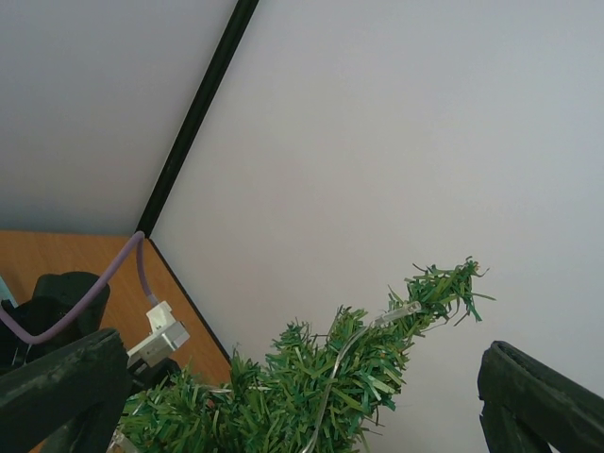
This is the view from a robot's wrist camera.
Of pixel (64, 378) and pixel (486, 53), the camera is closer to pixel (64, 378).
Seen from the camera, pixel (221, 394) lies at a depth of 0.282 m.
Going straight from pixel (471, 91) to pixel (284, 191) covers 0.359 m.
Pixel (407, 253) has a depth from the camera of 0.554 m.
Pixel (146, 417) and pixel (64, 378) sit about 0.236 m from each other.
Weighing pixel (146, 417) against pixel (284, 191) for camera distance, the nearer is pixel (146, 417).
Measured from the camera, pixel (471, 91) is 0.510 m away.
